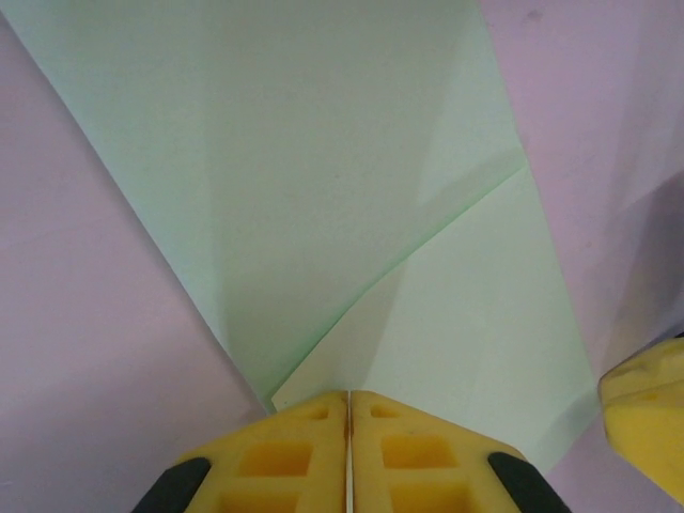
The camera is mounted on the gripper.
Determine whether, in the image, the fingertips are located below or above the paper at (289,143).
In the image, the fingertips are below the paper at (289,143).
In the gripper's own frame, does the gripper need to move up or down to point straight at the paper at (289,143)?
In the gripper frame, the vertical direction toward the paper at (289,143) is up.
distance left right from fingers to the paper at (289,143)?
0.013 meters to the left to line up with the paper at (289,143).
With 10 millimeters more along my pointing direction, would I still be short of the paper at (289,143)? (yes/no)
yes
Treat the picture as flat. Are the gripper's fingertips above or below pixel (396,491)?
In the picture, the gripper's fingertips are above pixel (396,491).
